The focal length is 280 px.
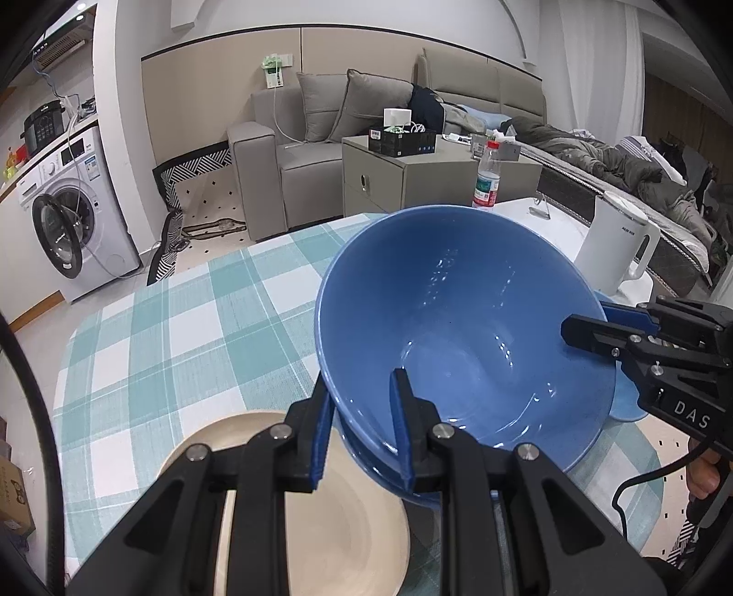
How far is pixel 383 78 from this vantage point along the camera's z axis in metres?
1.149

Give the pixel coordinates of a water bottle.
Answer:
[485, 177]

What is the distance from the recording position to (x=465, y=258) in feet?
0.615

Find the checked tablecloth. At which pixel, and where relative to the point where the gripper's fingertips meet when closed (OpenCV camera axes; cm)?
[184,329], offset (-23.8, -0.2, 18.6)

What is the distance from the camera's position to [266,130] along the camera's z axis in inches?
39.56

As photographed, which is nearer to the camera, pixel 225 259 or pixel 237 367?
pixel 237 367

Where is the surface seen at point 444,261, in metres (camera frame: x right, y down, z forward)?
(0.056, -0.030, 0.189)

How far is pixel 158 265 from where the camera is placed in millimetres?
1158

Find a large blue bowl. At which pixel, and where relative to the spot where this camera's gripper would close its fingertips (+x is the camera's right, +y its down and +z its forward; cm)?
(462, 322), offset (7.2, -2.2, 6.5)

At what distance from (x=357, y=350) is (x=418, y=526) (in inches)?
6.39

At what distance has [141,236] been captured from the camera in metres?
1.110

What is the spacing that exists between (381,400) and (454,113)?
1668 mm

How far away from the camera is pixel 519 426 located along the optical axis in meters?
0.142

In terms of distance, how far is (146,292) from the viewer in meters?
0.367

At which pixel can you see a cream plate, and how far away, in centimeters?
(330, 514), 17.2 centimeters

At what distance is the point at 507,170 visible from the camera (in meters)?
0.828

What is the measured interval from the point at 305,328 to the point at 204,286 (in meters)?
0.190

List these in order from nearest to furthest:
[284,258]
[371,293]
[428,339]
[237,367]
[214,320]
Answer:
[371,293] < [428,339] < [237,367] < [214,320] < [284,258]

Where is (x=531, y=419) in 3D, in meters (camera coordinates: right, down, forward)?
(0.103, 0.070, 0.140)

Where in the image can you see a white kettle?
(616,246)

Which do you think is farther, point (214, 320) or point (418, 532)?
point (214, 320)

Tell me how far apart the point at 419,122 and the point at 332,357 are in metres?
1.589
